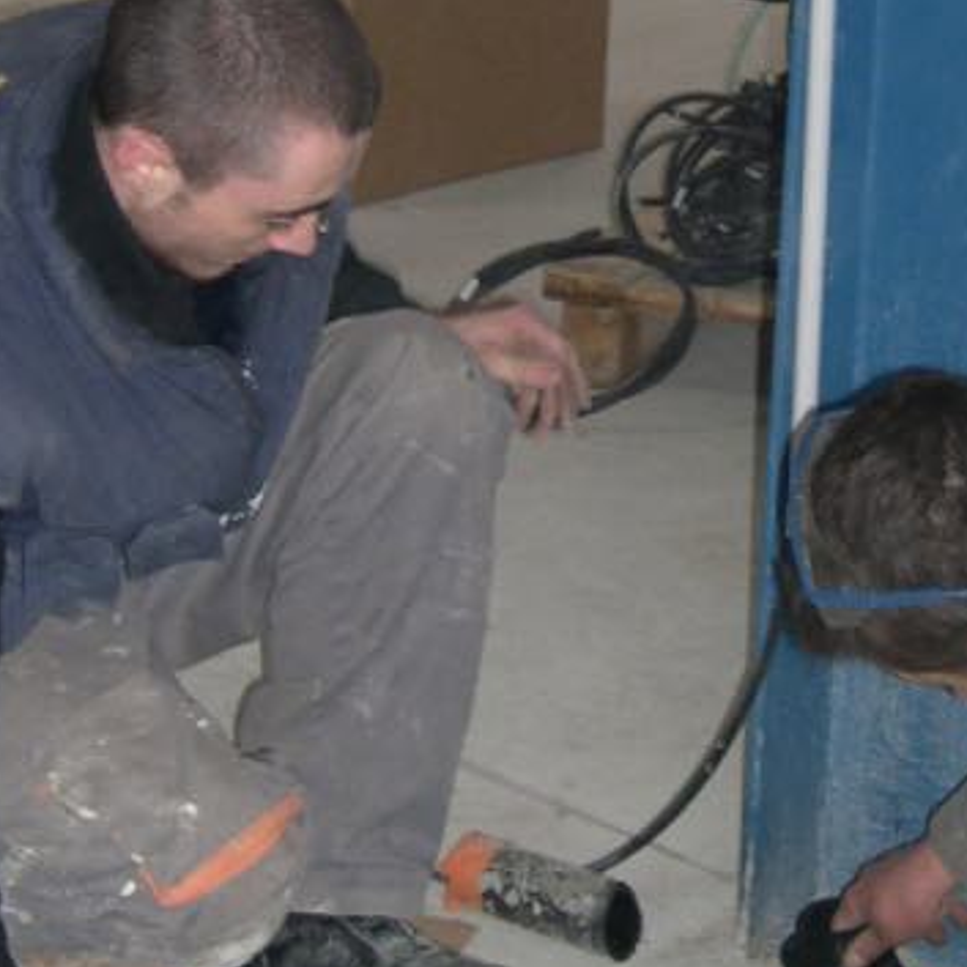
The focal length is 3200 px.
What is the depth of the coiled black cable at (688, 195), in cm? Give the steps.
Edges: (702, 89), (702, 288)
Real size ≈ 30.7 cm
Apparent size = 288 − 89 = 199 px
Distance from the camera = focal length × real size / apparent size = 3200 × 30.7 / 199 = 493.7 cm
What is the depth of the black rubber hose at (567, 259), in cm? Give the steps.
Edges: (507, 252), (661, 385)
Real size ≈ 23.7 cm
Apparent size = √((661 − 507)² + (385 − 252)²) = 203 px
Distance from the camera = focal length × real size / apparent size = 3200 × 23.7 / 203 = 373.6 cm
